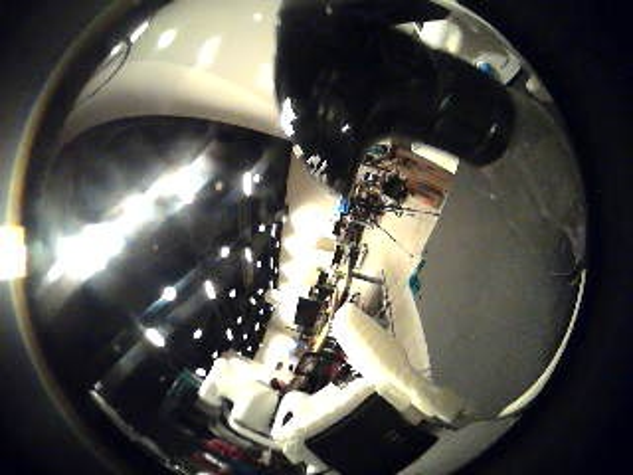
the spot at pixel (440, 285) depth: 1ft
camera depth of the spot at pixel (242, 244): 14ft
spatial distance the spot at pixel (196, 254) to the spot at pixel (329, 210): 14ft
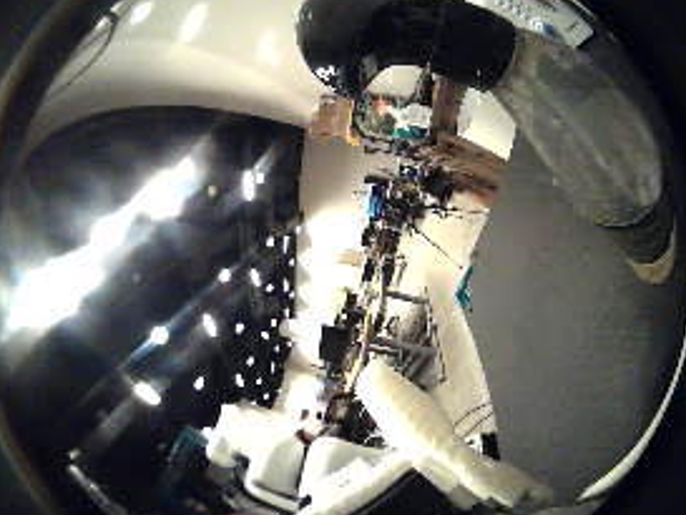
the spot at pixel (468, 106) depth: 2ft
camera depth of the spot at pixel (322, 229): 19ft
spatial distance the spot at pixel (468, 106) to the spot at pixel (257, 375): 25ft
